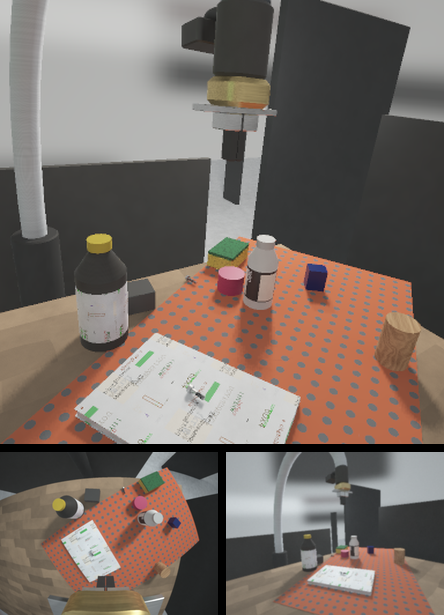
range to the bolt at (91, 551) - 36.8 cm
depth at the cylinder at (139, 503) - 33.3 cm
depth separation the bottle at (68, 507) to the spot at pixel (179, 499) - 12.1 cm
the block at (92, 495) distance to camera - 32.8 cm
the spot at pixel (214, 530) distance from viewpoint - 39.6 cm
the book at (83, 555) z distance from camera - 37.7 cm
